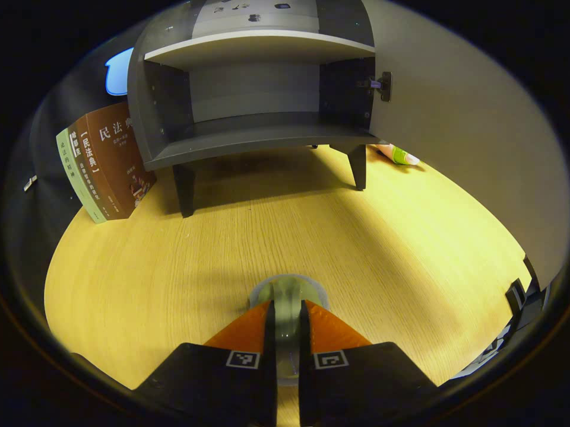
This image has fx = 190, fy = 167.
**If I'm looking through this camera, how far away is pixel 319,323? Roughly is fine.**
10 cm

**How much is the distance from pixel 156,299 to pixel 221,350? Roughly is fine.**
18 cm

**Verify: pixel 221,350 has smaller depth from the camera than pixel 244,276.**
Yes

**For this image, is pixel 156,299 less than 30 cm away from the camera?**
Yes

**depth check: pixel 201,207 vs pixel 355,334, which is farther**
Pixel 201,207

**Tell me how far into the scene pixel 355,85 sits, measured from the camera. Roughly is fine.**
27 cm

**Report the point-to-point distance between pixel 355,85 and pixel 319,323. Roughly is fine.**
41 cm

